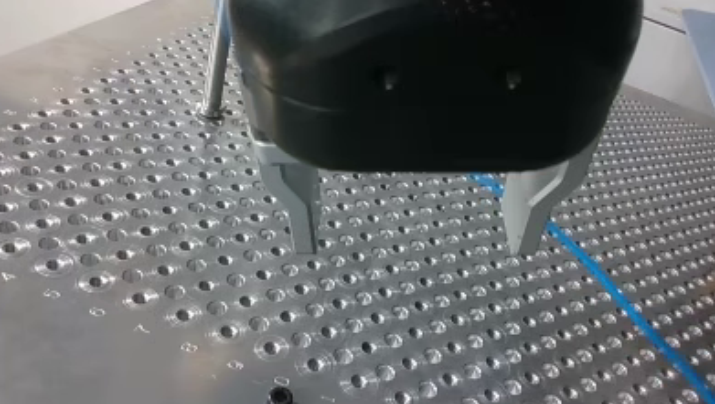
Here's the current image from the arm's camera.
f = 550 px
the surface at (465, 362) depth (from camera): 10.4 inches.
distance between the surface at (324, 295) and the surface at (158, 37): 11.7 inches.
distance camera to the surface at (152, 74): 16.1 inches.
camera depth of the surface at (324, 295): 10.8 inches.
distant one of the surface at (156, 22), the surface at (710, 267): The surface at (156, 22).
